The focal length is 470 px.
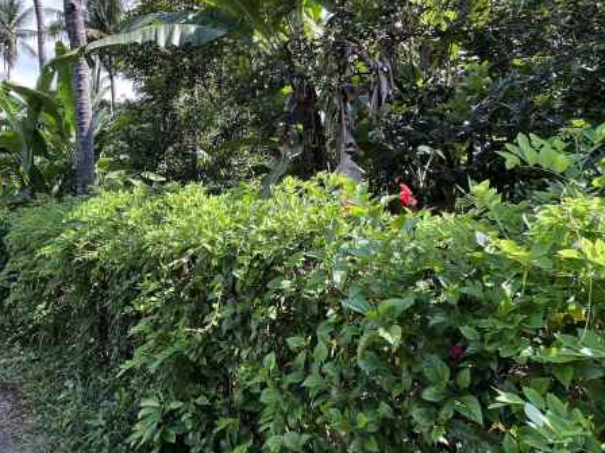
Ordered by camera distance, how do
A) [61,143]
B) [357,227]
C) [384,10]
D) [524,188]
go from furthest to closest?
[61,143] > [384,10] > [524,188] > [357,227]

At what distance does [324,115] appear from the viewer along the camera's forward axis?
4.63 m

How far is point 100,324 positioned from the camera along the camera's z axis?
11.1ft

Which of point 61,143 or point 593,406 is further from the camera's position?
point 61,143

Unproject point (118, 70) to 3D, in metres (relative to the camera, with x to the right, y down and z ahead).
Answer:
(-3.23, -2.74, 7.57)

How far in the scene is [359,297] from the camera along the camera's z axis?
4.95ft

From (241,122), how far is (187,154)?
4.94 feet

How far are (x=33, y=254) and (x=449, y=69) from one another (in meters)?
4.05

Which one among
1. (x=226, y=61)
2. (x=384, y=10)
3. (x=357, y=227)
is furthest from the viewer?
(x=226, y=61)

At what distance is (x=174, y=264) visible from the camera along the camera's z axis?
2353 millimetres

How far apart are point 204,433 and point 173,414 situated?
0.73ft

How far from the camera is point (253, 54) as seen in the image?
232 inches

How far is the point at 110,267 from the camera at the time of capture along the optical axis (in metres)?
2.92

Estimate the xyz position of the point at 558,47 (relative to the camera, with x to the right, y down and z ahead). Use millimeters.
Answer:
(1768, -1290, 3613)

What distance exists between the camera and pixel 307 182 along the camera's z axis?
231cm

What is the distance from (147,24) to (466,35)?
3695mm

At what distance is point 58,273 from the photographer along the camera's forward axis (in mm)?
3405

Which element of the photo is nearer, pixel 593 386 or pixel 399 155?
pixel 593 386

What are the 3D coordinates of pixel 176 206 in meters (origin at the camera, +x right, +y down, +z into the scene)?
(-0.86, -0.14, 3.05)

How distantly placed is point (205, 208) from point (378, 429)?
4.75 ft

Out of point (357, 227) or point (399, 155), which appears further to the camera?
point (399, 155)

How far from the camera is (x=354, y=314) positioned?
5.44 feet

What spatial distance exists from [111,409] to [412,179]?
285 cm
